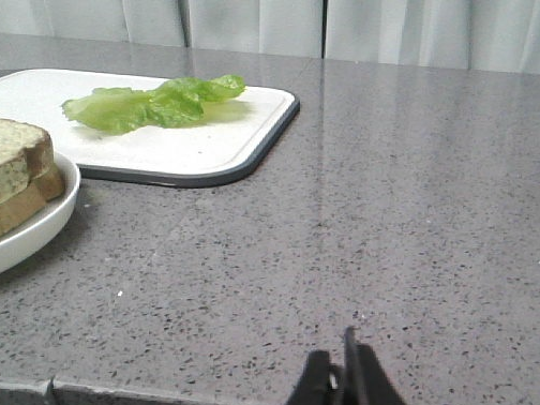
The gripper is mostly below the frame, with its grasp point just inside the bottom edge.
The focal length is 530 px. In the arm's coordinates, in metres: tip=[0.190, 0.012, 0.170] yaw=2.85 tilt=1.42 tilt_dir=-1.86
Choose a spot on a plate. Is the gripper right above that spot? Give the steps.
Plate: at (21, 241)
Where the gripper would land: below the picture
Offset right in the picture ≈ -0.151 m
Offset up in the picture ≈ 0.133 m
Picture right, in the arm's axes = (cos(yaw), sin(yaw)) = (cos(2.85), sin(2.85)) = (-0.958, 0.287)
Picture up, in the arm's axes = (-sin(yaw), cos(yaw)) = (-0.287, -0.958)
Move = offset right × picture right + offset up × picture up = -0.151 × (-0.958, 0.287) + 0.133 × (-0.287, -0.958) = (0.106, -0.171) m
Goal = tip + move = (0.190, 0.012) + (0.106, -0.171) = (0.296, -0.159) m
Length of the move = √(0.106² + (-0.171)²) = 0.201 m
Lined up (within 0.02 m)? 0.201 ≥ 0.02, so no
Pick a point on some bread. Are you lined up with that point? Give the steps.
Bread: at (27, 177)
Where the gripper would land: below the picture
Offset right in the picture ≈ -0.170 m
Offset up in the picture ≈ 0.184 m
Picture right, in the arm's axes = (cos(yaw), sin(yaw)) = (cos(2.85), sin(2.85)) = (-0.958, 0.287)
Picture up, in the arm's axes = (-sin(yaw), cos(yaw)) = (-0.287, -0.958)
Move = offset right × picture right + offset up × picture up = -0.170 × (-0.958, 0.287) + 0.184 × (-0.287, -0.958) = (0.110, -0.225) m
Goal = tip + move = (0.190, 0.012) + (0.110, -0.225) = (0.300, -0.213) m
Length of the move = √(0.110² + (-0.225)²) = 0.250 m
Lined up (within 0.02 m)? 0.250 ≥ 0.02, so no
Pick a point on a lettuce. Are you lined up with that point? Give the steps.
Lettuce: at (115, 109)
Where the gripper would land: below the picture
Offset right in the picture ≈ -0.178 m
Offset up in the picture ≈ 0.334 m
Picture right, in the arm's axes = (cos(yaw), sin(yaw)) = (cos(2.85), sin(2.85)) = (-0.958, 0.287)
Picture up, in the arm's axes = (-sin(yaw), cos(yaw)) = (-0.287, -0.958)
Move = offset right × picture right + offset up × picture up = -0.178 × (-0.958, 0.287) + 0.334 × (-0.287, -0.958) = (0.075, -0.371) m
Goal = tip + move = (0.190, 0.012) + (0.075, -0.371) = (0.265, -0.359) m
Length of the move = √(0.075² + (-0.371)²) = 0.379 m
Lined up (within 0.02 m)? 0.379 ≥ 0.02, so no
